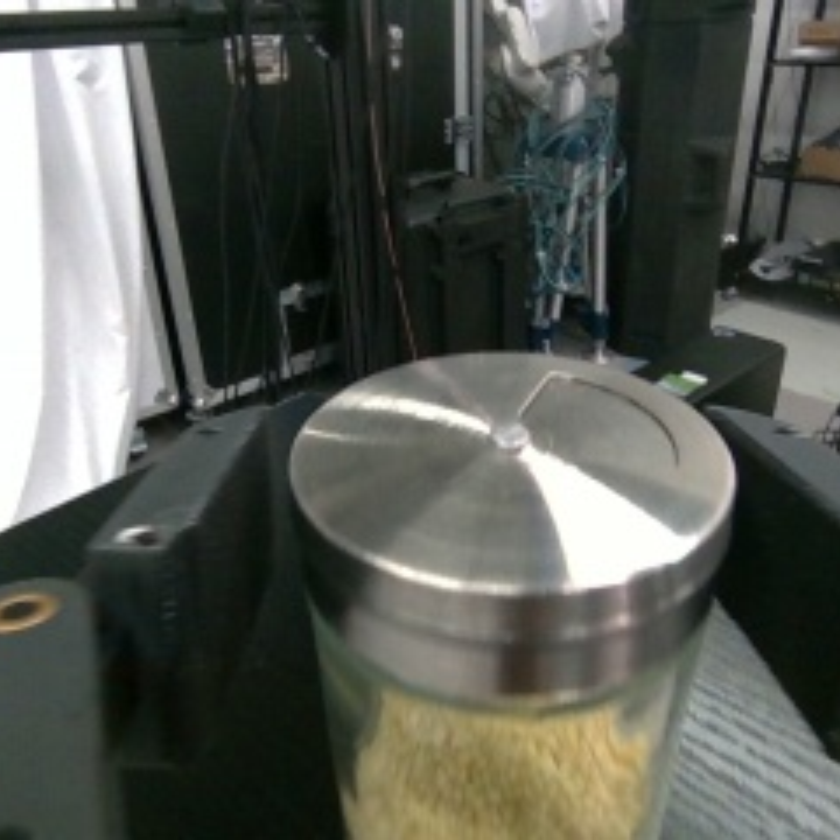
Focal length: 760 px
how wide the brushed steel lid is in meters? Digits only.
0.041
